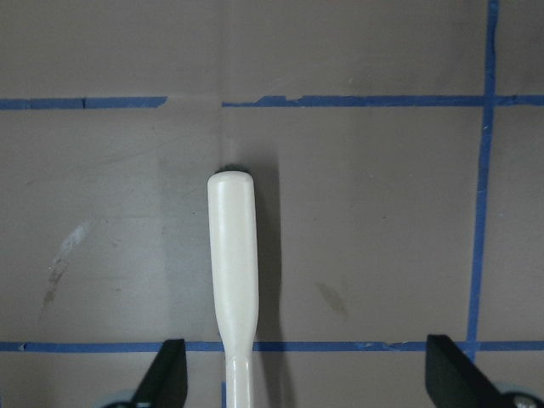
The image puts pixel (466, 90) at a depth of 40 centimetres.
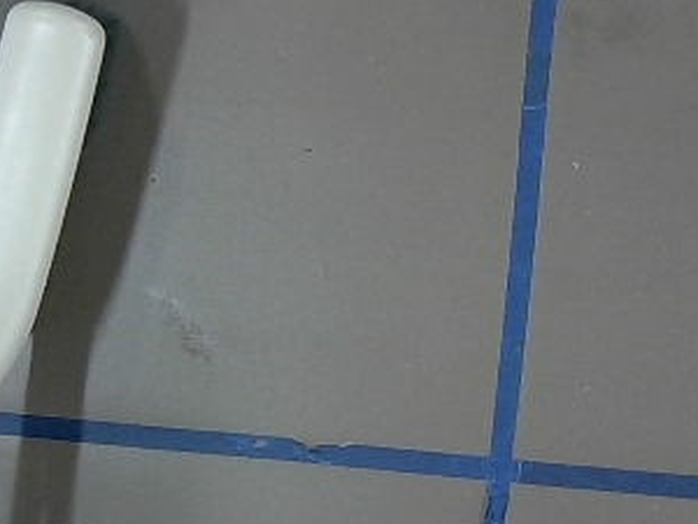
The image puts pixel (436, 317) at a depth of 46 centimetres.
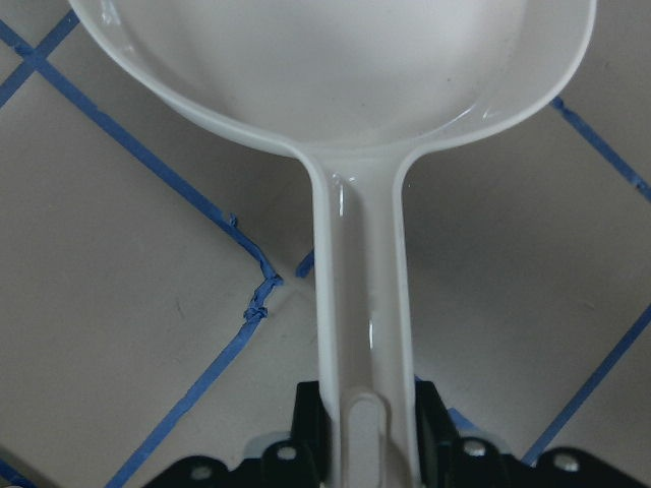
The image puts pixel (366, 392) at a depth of 14 centimetres.
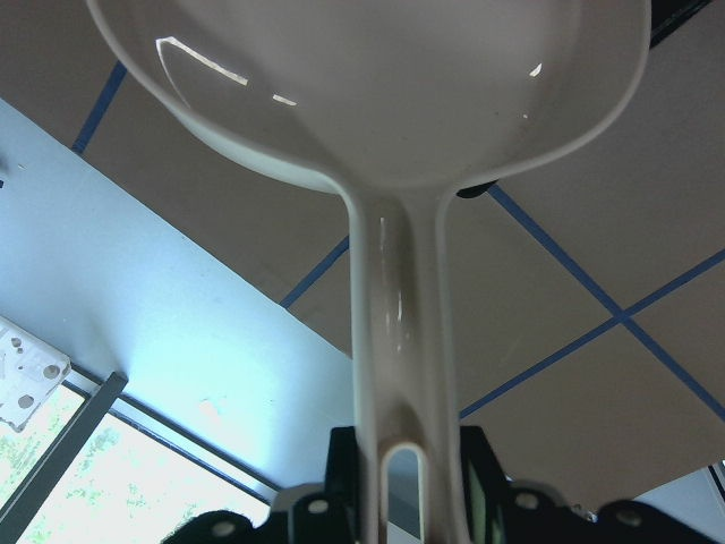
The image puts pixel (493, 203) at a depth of 45 centimetres.
